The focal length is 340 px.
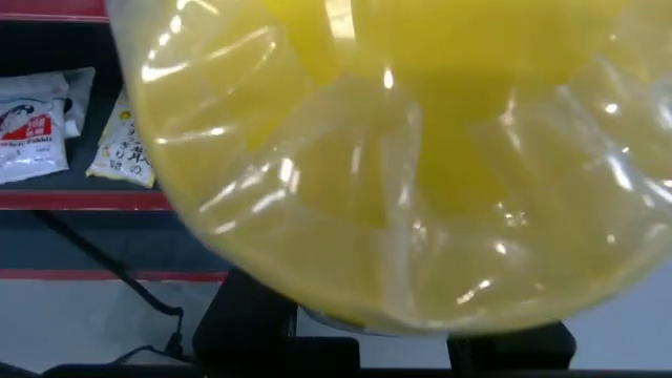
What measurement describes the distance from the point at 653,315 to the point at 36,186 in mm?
1669

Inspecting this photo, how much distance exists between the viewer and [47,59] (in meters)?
0.735

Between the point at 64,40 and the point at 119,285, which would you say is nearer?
the point at 64,40

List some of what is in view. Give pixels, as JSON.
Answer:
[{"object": "chip can", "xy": [399, 158]}]

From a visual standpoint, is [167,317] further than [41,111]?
Yes

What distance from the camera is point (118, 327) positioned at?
3.297 feet

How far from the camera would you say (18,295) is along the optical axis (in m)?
1.035

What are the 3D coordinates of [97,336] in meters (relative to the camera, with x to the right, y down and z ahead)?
(-0.681, 0.425, 0.994)

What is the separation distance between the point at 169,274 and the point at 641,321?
1.441 meters

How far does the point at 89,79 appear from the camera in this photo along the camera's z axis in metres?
0.750

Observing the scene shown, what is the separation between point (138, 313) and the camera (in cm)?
102.1

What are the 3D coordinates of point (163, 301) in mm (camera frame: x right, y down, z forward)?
(-509, 337, 1033)

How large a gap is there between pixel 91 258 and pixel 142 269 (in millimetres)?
152

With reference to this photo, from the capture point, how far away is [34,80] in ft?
2.266

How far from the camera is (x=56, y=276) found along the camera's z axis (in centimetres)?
102.2

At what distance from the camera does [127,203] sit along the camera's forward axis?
2.169ft

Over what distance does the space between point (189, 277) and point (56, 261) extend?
0.392m
